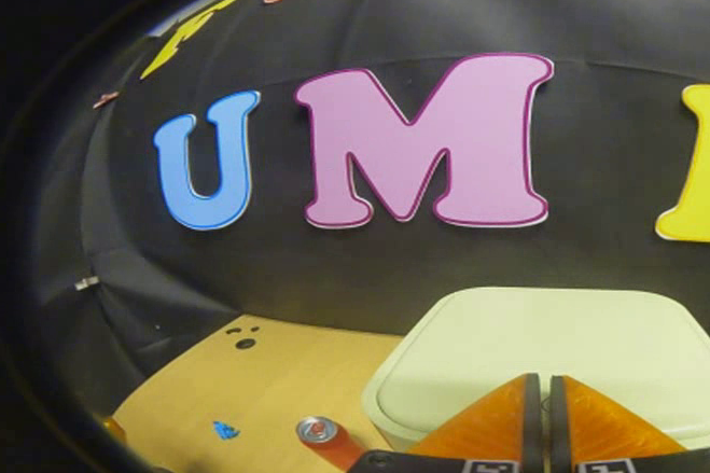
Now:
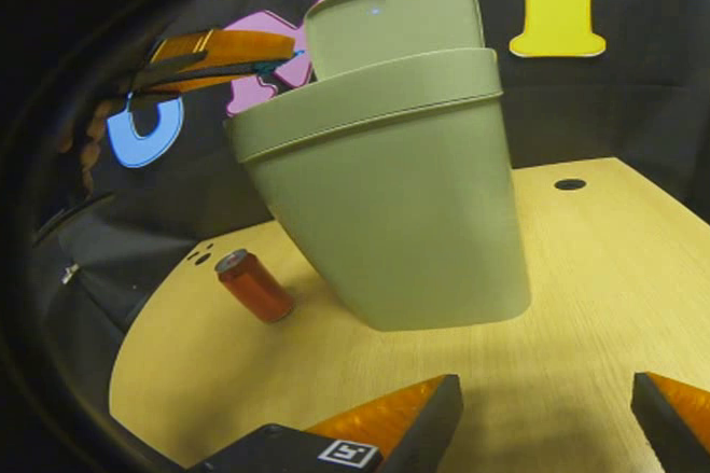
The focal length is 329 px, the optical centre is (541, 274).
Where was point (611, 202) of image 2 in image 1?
hidden
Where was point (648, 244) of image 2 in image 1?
out of view
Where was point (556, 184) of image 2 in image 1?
hidden
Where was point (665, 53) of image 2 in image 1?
out of view
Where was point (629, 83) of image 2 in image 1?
out of view
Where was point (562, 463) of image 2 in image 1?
out of view
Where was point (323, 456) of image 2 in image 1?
on the gripper
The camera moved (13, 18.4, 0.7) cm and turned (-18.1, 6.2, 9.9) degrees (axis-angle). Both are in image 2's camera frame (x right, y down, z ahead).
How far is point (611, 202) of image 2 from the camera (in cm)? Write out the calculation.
Same point in image 1: hidden, so can't triangulate
Depth by eye ~ 46.5 cm
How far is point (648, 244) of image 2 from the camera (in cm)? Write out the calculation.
Same point in image 1: out of view, so can't triangulate
Depth by eye ~ 37.2 cm
